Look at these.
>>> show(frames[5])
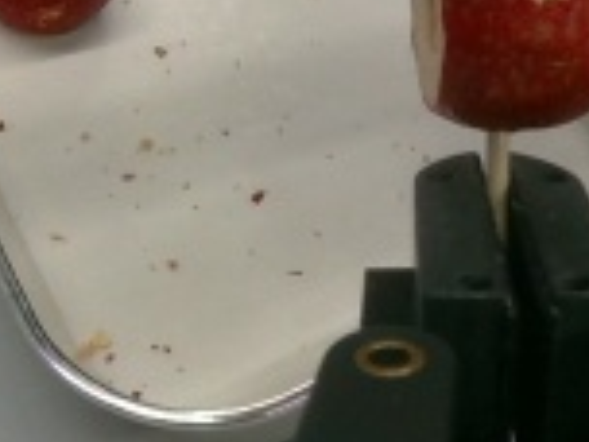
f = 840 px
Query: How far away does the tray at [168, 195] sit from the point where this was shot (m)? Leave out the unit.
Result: 0.168
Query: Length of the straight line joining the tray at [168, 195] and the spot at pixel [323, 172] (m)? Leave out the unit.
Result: 0.033
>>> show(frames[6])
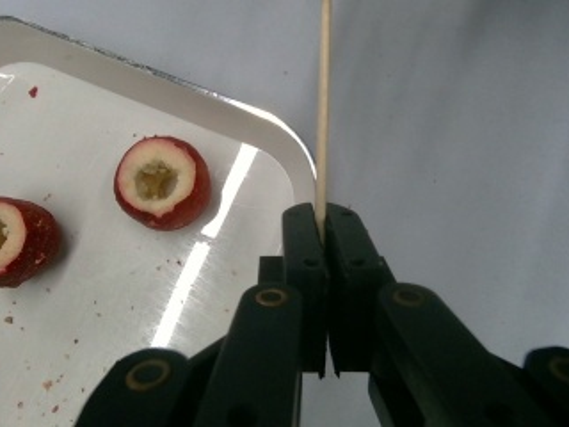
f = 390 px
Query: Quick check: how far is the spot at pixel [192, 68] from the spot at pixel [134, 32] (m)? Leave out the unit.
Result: 0.029
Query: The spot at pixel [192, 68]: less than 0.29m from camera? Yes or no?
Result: Yes
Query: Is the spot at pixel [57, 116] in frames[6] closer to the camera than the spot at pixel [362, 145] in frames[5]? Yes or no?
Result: Yes
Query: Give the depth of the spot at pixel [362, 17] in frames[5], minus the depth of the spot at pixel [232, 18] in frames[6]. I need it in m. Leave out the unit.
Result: 0.059
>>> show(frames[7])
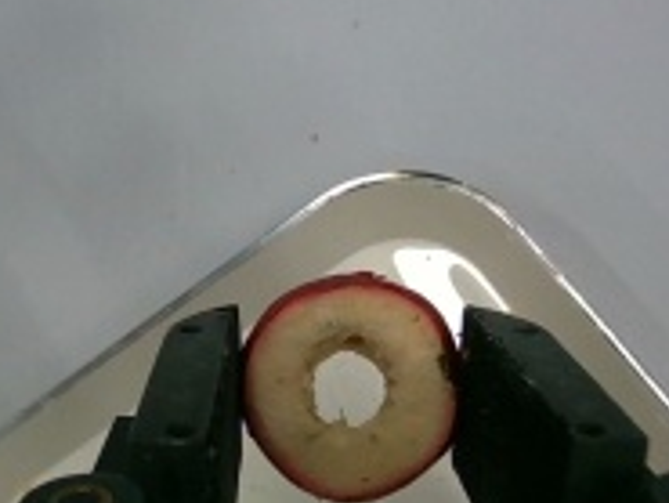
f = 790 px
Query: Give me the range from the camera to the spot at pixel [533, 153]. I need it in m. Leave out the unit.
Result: 0.186
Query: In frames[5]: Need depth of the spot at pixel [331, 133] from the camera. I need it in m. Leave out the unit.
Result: 0.186
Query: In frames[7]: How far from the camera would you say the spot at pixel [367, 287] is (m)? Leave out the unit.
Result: 0.087
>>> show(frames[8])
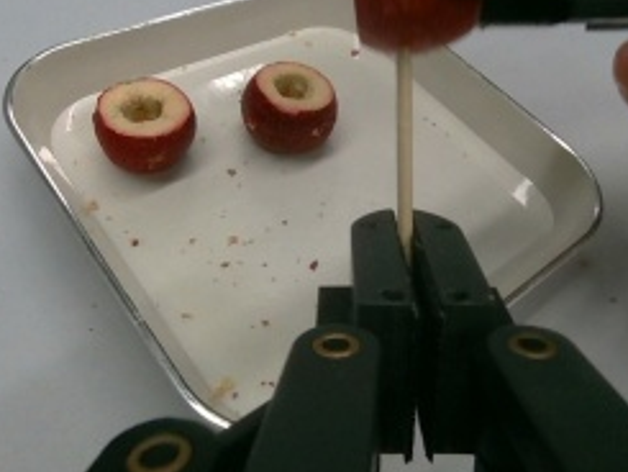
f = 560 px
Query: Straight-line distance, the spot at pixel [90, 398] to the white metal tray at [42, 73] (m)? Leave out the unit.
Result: 0.103
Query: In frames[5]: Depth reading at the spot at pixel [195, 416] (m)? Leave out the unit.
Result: 0.127
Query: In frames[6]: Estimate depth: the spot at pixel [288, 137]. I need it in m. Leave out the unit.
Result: 0.127
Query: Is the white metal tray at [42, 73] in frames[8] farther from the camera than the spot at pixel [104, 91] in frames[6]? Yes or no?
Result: Yes
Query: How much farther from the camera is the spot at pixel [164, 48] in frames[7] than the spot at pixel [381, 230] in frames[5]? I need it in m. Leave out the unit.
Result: 0.040
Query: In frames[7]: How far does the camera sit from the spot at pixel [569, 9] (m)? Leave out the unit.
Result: 0.197
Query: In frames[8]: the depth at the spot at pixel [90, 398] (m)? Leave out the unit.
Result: 0.136
